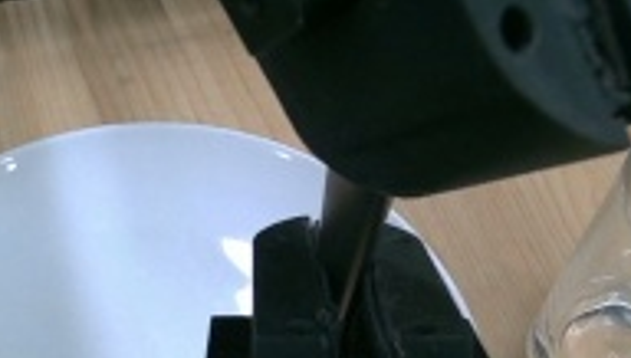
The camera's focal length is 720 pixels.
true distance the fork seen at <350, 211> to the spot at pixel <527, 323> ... 7.3 in
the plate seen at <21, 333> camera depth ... 8.6 in
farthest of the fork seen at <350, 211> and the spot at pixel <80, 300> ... the spot at pixel <80, 300>
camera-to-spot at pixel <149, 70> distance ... 12.4 in
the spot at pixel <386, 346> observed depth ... 3.1 in
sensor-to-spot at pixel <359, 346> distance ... 3.5 in
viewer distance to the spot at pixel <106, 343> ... 8.7 in
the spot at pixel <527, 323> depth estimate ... 9.9 in
